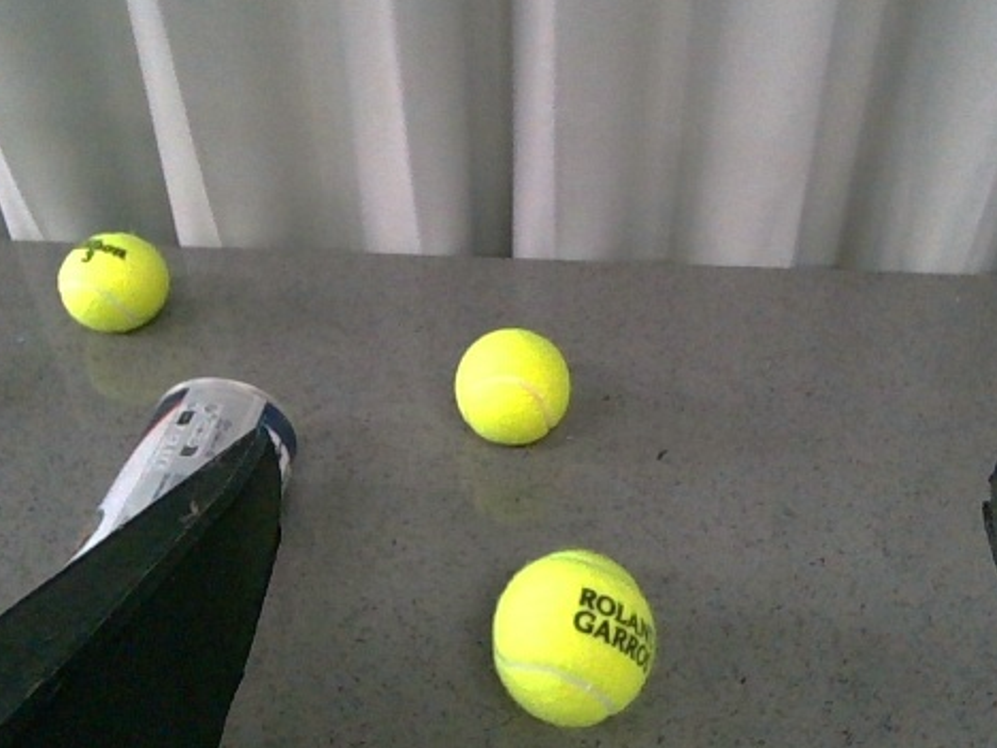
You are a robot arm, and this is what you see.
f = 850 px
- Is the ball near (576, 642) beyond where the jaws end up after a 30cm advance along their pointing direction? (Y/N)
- N
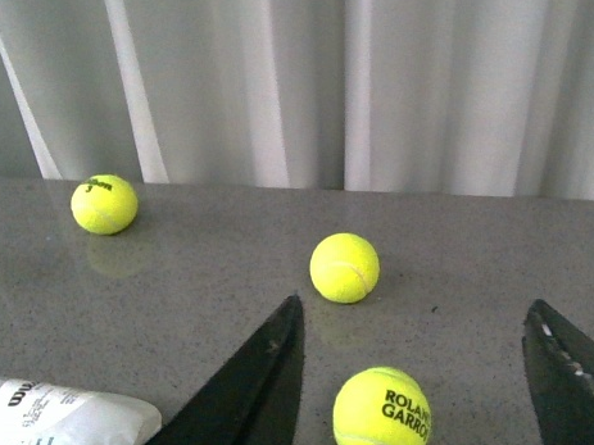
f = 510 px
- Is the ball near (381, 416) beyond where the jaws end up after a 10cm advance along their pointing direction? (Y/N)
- Y
